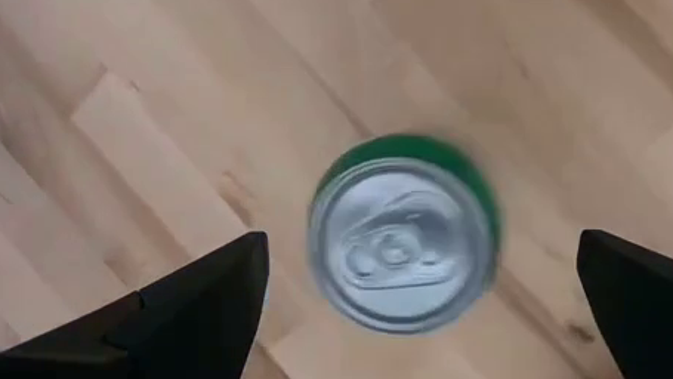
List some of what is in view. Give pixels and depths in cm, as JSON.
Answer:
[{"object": "upright green Sprite can", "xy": [403, 245], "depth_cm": 17.2}, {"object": "light wooden table", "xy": [195, 73], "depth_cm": 28.5}]

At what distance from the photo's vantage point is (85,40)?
0.302 m

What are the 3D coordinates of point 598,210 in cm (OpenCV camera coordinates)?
(13.6, 1.1, 23.7)

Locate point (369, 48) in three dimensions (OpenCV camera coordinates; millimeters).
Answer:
(18, -76, 255)

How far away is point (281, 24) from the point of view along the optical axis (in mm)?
266

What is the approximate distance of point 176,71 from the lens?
0.944ft

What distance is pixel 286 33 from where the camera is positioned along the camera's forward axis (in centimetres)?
26.6

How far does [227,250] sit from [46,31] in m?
0.284

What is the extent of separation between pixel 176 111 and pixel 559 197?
22.2 cm

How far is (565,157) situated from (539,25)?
0.068m

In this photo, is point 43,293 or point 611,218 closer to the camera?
point 611,218

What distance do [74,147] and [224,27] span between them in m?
0.126

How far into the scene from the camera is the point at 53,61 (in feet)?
1.017

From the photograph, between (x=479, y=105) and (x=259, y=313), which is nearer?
(x=259, y=313)

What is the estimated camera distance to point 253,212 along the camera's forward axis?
289 millimetres

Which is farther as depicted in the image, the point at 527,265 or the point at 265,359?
the point at 265,359

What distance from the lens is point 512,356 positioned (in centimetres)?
26.1

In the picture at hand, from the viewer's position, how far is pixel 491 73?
240 mm
